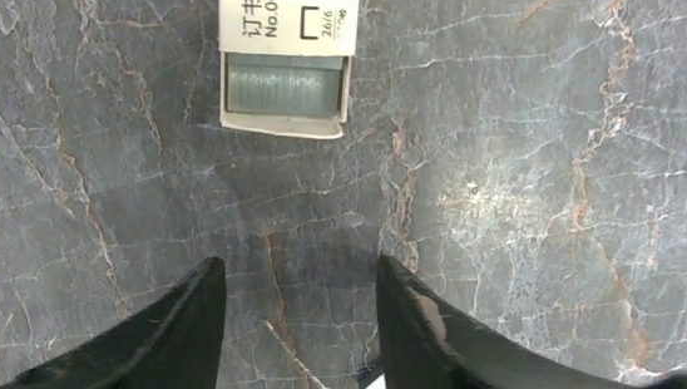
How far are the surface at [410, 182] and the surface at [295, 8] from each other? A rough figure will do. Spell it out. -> fifty-five millimetres
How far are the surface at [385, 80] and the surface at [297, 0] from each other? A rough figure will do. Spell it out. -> thirty-three millimetres
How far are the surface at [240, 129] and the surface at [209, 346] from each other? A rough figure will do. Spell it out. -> fifty-six millimetres
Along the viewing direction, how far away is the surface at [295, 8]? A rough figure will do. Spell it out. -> one hundred fifteen millimetres
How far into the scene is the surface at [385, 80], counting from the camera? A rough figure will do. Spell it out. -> one hundred thirty-eight millimetres
